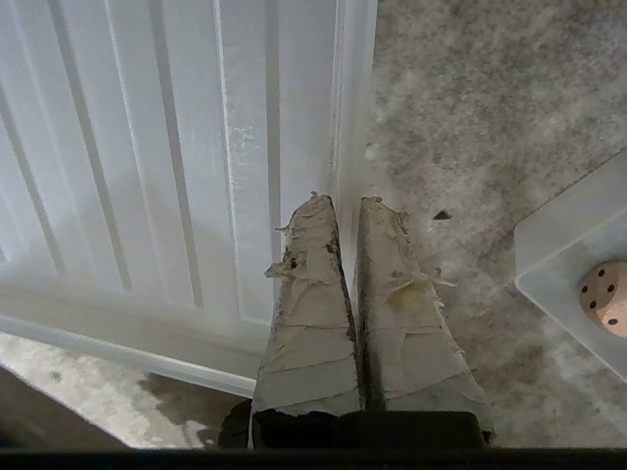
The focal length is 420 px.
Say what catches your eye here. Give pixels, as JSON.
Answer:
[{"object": "lid", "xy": [86, 164]}]

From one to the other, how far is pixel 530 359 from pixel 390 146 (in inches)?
11.47

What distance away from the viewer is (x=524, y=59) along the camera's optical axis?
0.32 m

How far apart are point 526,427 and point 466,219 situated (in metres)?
0.31

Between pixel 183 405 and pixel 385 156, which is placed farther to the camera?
pixel 183 405

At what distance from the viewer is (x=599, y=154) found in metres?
0.34

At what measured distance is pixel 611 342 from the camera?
0.38m

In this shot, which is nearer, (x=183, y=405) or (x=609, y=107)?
(x=609, y=107)

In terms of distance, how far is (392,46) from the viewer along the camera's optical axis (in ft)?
1.09

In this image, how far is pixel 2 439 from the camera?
0.85 m

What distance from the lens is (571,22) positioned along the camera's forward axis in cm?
30.0

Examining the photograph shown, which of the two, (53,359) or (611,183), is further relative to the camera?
(53,359)

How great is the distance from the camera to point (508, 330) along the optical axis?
45.1cm

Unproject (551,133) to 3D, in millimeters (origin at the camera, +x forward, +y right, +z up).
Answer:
(340, 193, 82)

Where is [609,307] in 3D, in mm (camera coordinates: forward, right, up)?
(351, 249, -61)

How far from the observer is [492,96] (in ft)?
1.10

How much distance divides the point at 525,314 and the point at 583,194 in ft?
0.50

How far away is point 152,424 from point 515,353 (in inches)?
22.96
